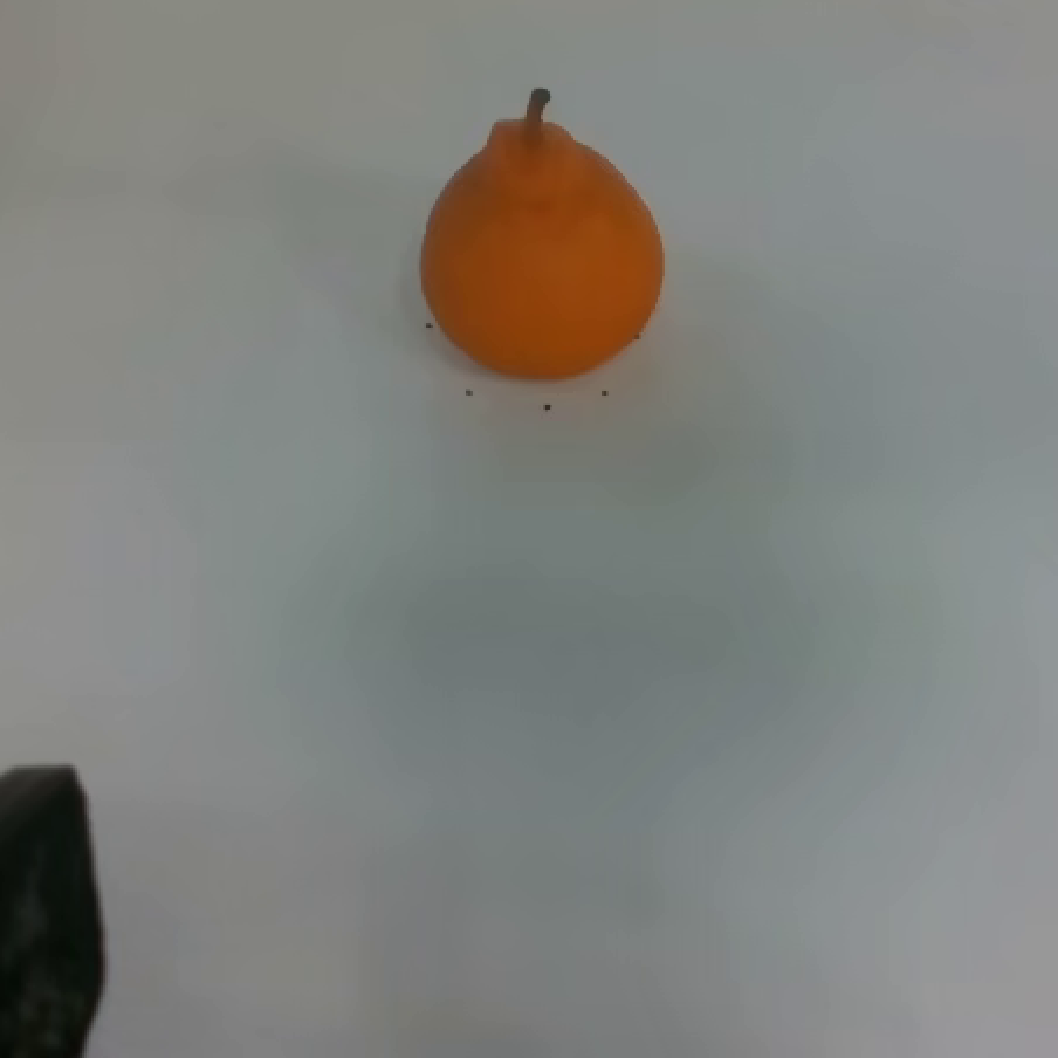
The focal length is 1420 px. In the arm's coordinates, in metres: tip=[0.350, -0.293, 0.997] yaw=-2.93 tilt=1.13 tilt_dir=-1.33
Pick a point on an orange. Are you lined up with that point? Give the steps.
Orange: pixel (541, 251)
Going straight down, the gripper lands: below the image
Offset right in the image: about -0.013 m
Offset up in the image: about 0.265 m
Image right, in the arm's axes = (cos(yaw), sin(yaw)) = (cos(-2.93), sin(-2.93)) = (-0.978, -0.210)
Image up, in the arm's axes = (-sin(yaw), cos(yaw)) = (0.210, -0.978)
Move = offset right * image right + offset up * image up = -0.013 * (-0.978, -0.210) + 0.265 * (0.210, -0.978) = (0.068, -0.256) m
New position = tip + move = (0.350, -0.293) + (0.068, -0.256) = (0.418, -0.549) m
Length of the move = sqrt(0.068^2 + (-0.256)^2) = 0.265 m
Lined up (within 0.02 m)? 0.265 >= 0.02, so no
